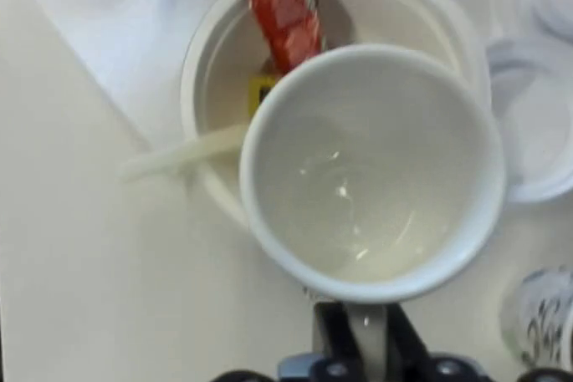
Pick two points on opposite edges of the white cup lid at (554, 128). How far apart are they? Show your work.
True span ≈ 8.8 cm
Edges: (543, 37), (563, 193)
Span in the image = √((563 − 543)² + (193 − 37)²) = 157 px
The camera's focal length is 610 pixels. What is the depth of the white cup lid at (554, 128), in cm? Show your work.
Distance from the camera = focal length × true span ÷ span in the image = 610 × 8.8 ÷ 157 = 34.2 cm
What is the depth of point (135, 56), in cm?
34.9
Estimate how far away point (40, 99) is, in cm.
35.2
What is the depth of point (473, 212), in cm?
15.2
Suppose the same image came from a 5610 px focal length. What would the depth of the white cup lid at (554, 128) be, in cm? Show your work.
Distance from the camera = focal length × true span ÷ span in the image = 5610 × 8.8 ÷ 157 = 314.4 cm
